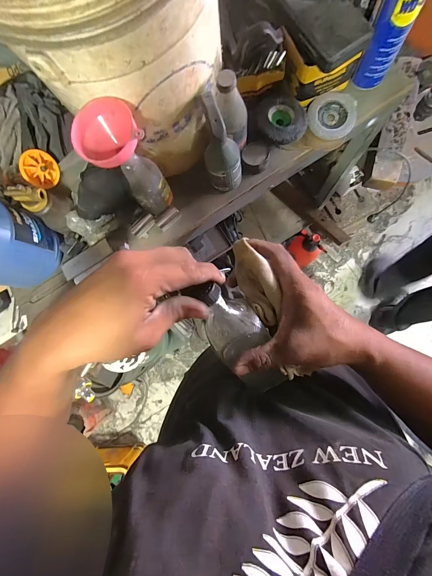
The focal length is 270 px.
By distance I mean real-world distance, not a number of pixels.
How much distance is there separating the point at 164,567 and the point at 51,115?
0.576 metres

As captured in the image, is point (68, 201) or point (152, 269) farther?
point (68, 201)

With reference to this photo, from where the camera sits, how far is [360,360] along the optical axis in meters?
0.282

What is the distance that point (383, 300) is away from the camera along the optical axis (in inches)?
54.75

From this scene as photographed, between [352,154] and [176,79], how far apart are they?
0.574m

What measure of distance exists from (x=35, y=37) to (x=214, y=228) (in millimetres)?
639

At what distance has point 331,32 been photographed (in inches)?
17.65

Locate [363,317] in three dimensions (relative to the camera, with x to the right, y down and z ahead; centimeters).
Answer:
(77.3, 15.3, 143.1)

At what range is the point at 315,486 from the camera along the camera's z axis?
0.219m

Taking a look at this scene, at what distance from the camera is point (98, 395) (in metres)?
1.232

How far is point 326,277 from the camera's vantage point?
147.9 centimetres

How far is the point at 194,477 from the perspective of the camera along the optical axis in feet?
0.749

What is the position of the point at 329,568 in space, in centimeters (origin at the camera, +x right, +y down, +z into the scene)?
(7.0, 17.3, 16.8)

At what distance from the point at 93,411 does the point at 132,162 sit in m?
1.369

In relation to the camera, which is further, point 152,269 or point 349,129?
point 349,129

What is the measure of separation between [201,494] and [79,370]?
599mm

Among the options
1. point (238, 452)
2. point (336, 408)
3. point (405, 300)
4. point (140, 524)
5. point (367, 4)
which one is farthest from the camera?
point (405, 300)

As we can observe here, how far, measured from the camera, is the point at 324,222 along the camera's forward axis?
1.094 meters

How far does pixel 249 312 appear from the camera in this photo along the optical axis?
11.55 inches

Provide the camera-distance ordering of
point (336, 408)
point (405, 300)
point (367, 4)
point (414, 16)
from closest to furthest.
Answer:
point (336, 408) → point (414, 16) → point (367, 4) → point (405, 300)

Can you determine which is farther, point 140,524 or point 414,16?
point 414,16

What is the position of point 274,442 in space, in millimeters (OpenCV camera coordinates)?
(59, 154, 273)

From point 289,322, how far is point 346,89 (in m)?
0.537
